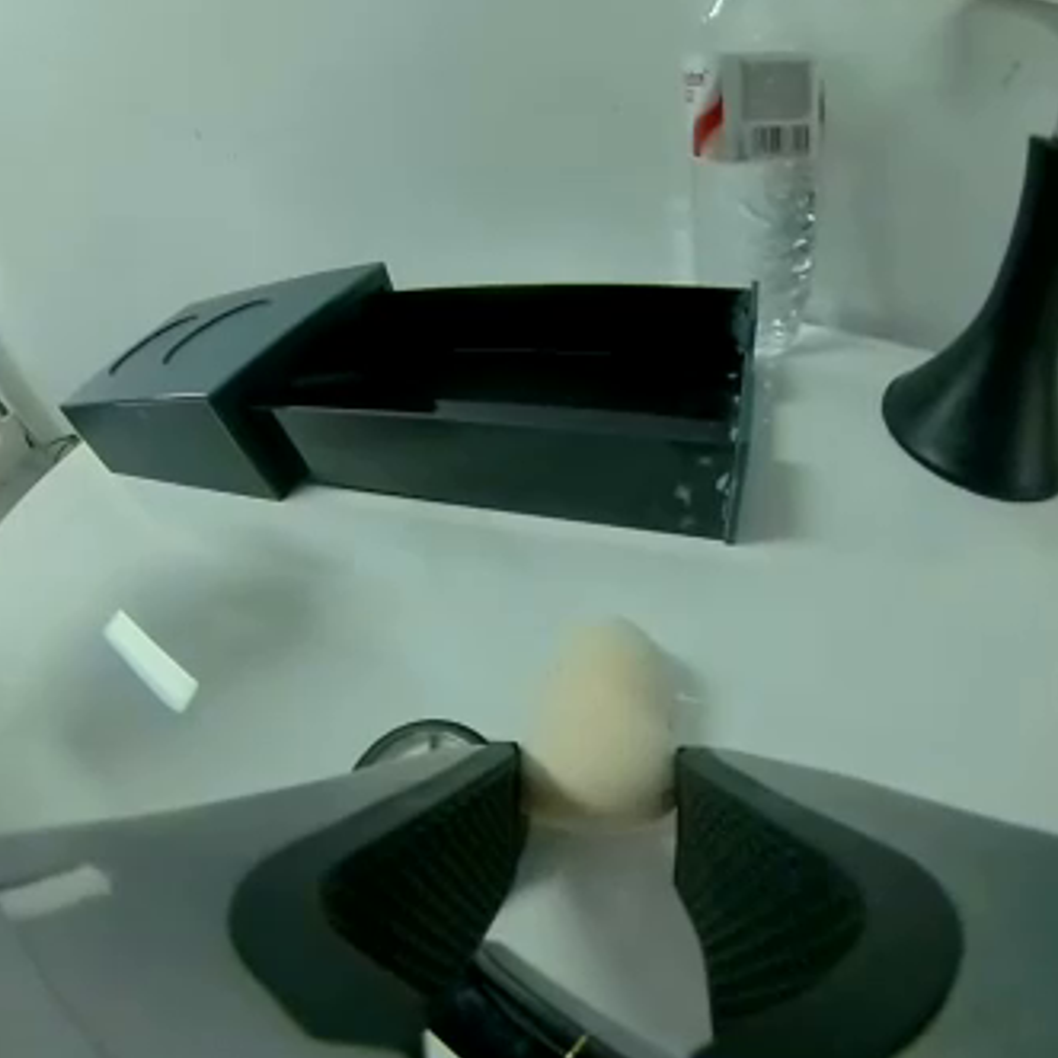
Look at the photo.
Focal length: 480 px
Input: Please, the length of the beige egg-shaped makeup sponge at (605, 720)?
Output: 5.2 centimetres.
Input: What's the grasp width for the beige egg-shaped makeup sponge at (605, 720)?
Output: 3.7 centimetres.
